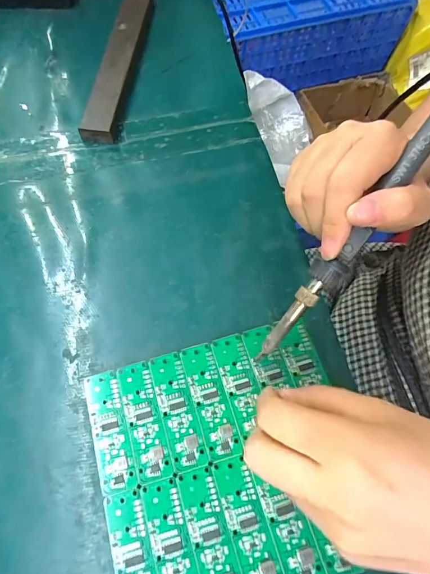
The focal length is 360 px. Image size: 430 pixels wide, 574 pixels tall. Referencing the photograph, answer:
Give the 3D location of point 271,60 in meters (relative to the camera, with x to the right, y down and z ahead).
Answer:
(0.144, -0.595, 0.931)

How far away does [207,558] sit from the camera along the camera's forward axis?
20.5 centimetres

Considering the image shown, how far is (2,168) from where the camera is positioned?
0.30 m

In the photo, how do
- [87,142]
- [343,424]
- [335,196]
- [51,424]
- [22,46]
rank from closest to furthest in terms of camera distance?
1. [343,424]
2. [335,196]
3. [51,424]
4. [87,142]
5. [22,46]

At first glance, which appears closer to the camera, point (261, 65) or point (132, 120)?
point (132, 120)

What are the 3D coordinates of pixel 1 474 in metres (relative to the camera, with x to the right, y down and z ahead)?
(-0.133, 0.115, 0.219)

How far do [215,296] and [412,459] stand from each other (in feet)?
0.49

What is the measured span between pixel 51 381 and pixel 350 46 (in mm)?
1139

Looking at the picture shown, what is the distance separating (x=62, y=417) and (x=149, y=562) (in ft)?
0.31

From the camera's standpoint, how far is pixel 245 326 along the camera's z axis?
0.871ft

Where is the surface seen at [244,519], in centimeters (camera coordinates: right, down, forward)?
(1.5, 12.9, 21.2)

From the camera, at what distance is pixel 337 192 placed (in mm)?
196

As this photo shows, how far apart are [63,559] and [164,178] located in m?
0.27

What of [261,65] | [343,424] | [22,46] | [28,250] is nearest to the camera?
[343,424]

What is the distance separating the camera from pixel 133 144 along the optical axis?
1.034ft

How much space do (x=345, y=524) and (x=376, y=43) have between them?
3.953ft

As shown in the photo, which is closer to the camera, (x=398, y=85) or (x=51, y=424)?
(x=51, y=424)

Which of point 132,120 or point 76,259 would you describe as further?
point 132,120

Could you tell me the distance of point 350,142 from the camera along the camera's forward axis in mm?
207

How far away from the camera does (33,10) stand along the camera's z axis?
0.37m

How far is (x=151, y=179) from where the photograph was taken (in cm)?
30.3

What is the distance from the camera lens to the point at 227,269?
280mm

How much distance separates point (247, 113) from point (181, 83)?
0.247 ft
